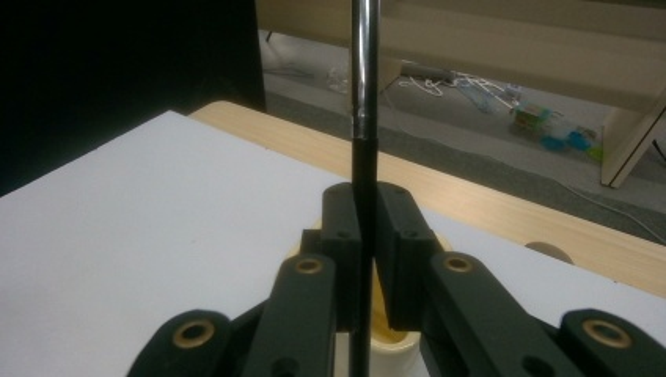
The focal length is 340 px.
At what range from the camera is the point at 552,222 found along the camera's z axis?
15.45 inches

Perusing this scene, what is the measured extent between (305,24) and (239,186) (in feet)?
5.192

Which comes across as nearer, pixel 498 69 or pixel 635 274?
pixel 635 274

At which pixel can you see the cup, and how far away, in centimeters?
[393, 346], 15.5 centimeters

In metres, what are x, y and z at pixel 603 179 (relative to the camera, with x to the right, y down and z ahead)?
(1.139, -0.036, 1.421)

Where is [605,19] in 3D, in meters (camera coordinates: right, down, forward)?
(0.930, -0.575, 1.155)

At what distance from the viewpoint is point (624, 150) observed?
4.313ft

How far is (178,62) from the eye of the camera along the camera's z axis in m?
1.189

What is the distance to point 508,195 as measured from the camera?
0.425 m

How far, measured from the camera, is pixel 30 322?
277mm

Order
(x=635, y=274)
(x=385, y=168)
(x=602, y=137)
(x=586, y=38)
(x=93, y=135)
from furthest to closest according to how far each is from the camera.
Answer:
(x=602, y=137), (x=586, y=38), (x=93, y=135), (x=385, y=168), (x=635, y=274)

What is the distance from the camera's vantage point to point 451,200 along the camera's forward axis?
420 mm

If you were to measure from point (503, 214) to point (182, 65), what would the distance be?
46.90 inches

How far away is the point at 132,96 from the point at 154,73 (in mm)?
115

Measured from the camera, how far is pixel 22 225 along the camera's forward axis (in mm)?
357

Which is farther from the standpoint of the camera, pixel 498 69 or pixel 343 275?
pixel 498 69

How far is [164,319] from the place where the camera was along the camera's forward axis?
0.919 ft

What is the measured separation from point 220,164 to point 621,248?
47.1 centimetres
